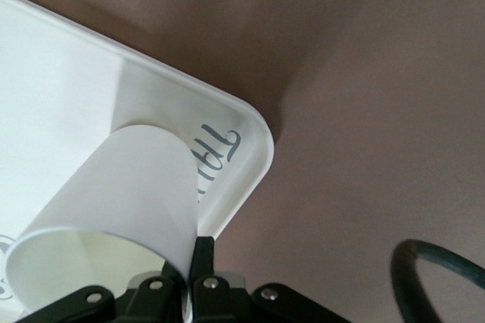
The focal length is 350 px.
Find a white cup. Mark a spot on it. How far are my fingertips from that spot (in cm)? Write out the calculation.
Where the fingertips would meet: pixel (192, 255), depth ~ 16.4 cm
White cup: pixel (120, 218), depth ~ 11.2 cm
Forward = object depth - fingertip depth = 11.2 - 16.4 = -5.2 cm
Right of the fingertips ~ -1.9 cm
Down from the fingertips ~ -3.1 cm
Straight-line distance = sqrt(forward**2 + right**2 + down**2) = sqrt((-5.2)**2 + (-1.9)**2 + (-3.1)**2) = 6.3 cm
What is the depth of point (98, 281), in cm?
15.1
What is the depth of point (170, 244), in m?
0.119
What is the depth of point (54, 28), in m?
0.170
